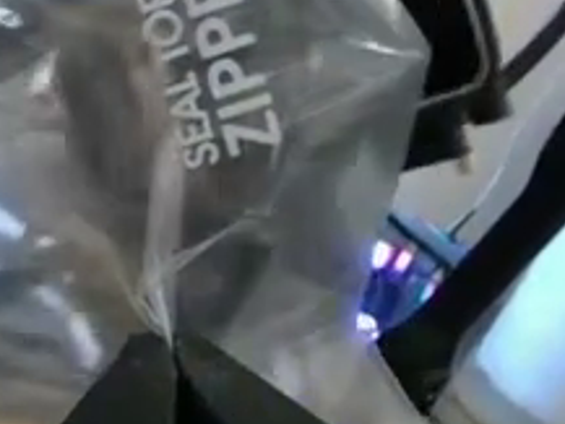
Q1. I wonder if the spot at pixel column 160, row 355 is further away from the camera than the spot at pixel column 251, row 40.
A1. No

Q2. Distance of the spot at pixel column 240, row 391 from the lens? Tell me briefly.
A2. About 8.5 centimetres.

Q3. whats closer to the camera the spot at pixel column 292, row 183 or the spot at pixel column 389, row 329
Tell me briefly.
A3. Going with the spot at pixel column 292, row 183.

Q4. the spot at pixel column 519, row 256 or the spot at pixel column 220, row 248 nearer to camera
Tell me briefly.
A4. The spot at pixel column 220, row 248, it seems.

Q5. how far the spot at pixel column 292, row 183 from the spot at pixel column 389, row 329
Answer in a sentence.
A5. The distance is about 70.6 centimetres.

